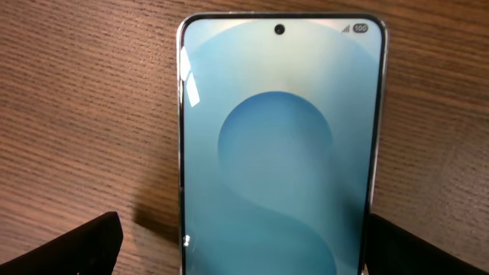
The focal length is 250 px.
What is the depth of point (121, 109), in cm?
9.9
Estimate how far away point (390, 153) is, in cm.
9.4
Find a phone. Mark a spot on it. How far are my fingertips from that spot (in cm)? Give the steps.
Where the fingertips would meet: at (242, 226), depth ≈ 9.5 cm
Phone: at (283, 71), depth ≈ 8.5 cm
Ahead = object depth - fingertip depth = 8.5 - 9.5 = -1.0 cm
Right of the fingertips ≈ 1.4 cm
Down from the fingertips ≈ -5.7 cm
Total distance = √(ahead² + right² + down²) = √((-1.0)² + 1.4² + (-5.7)²) = 6.0 cm
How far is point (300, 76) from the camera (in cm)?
8.5
